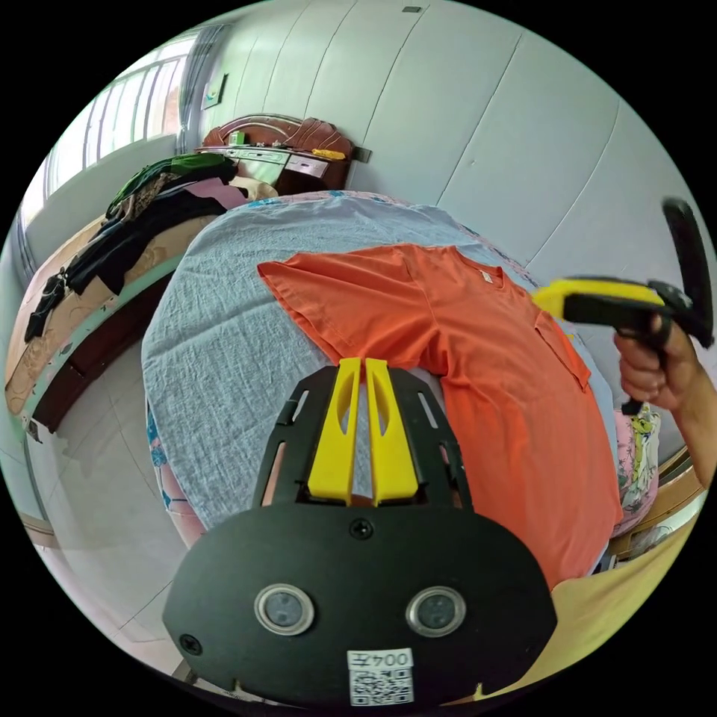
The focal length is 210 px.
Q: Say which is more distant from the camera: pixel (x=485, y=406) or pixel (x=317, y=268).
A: pixel (x=317, y=268)
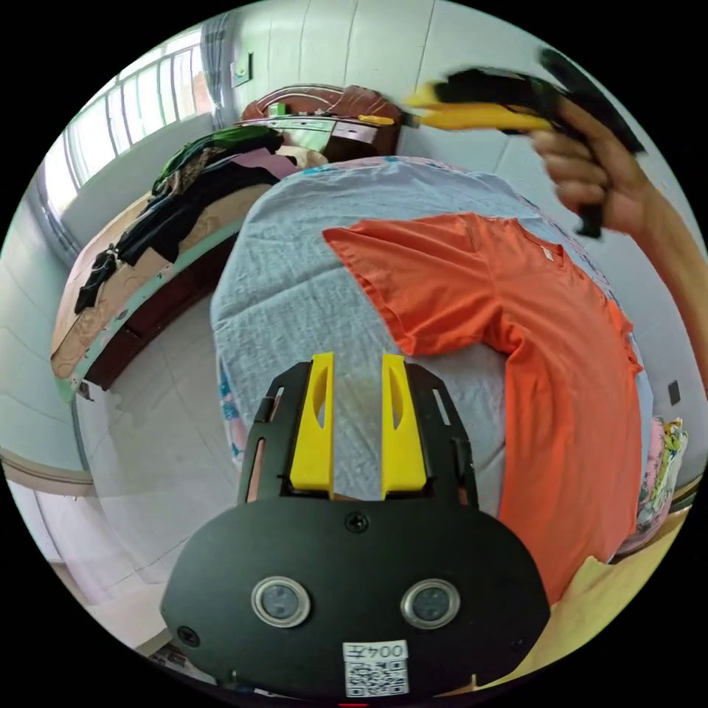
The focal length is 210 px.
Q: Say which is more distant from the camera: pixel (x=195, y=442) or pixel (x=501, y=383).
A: pixel (x=195, y=442)
